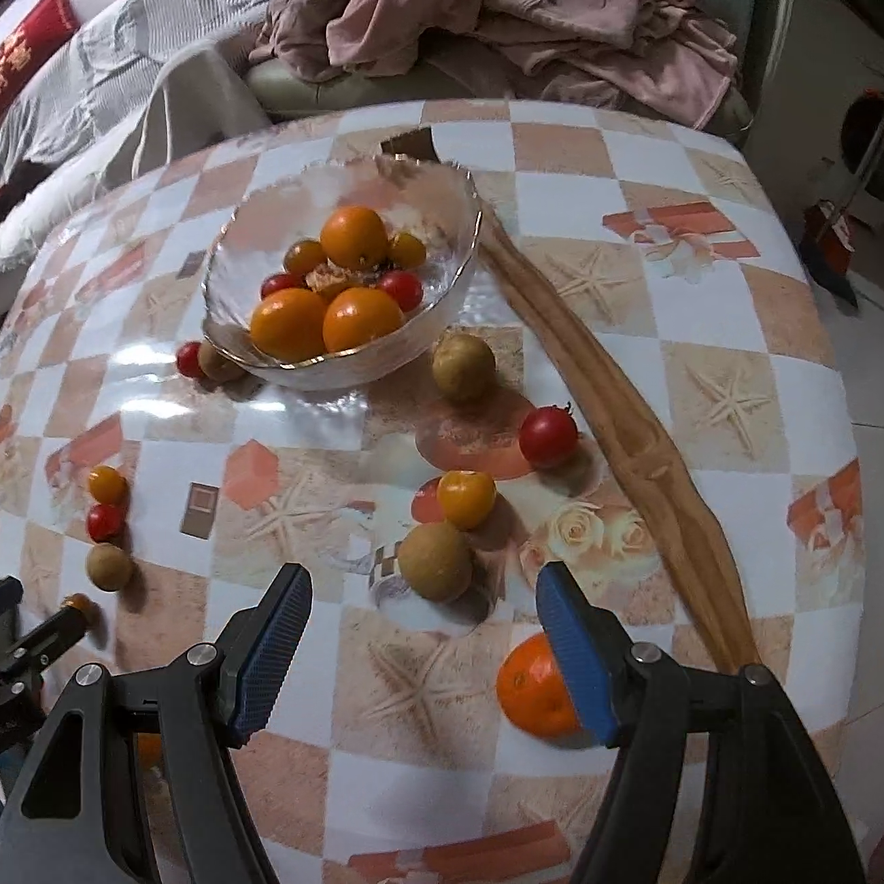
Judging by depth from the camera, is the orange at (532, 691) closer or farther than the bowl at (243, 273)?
closer
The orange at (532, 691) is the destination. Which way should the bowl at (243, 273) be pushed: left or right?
right
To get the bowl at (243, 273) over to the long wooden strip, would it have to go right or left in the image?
right
